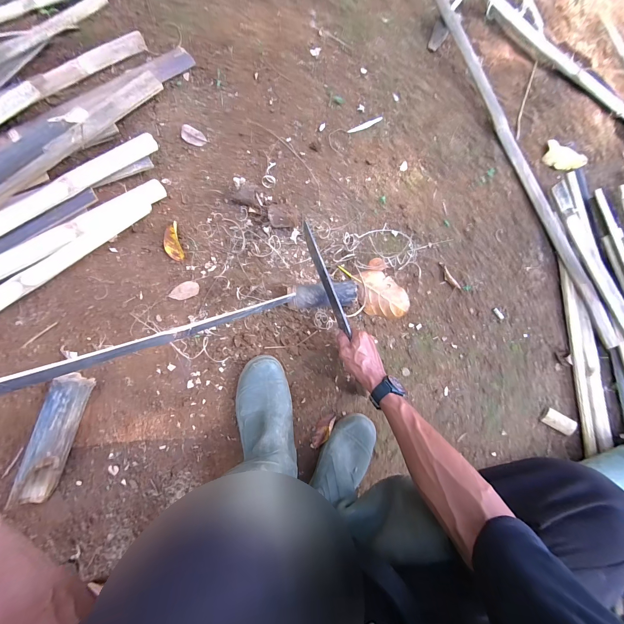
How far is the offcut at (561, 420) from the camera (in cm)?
64.5
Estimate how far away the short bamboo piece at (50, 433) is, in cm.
47.1
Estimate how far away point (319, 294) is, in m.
0.54
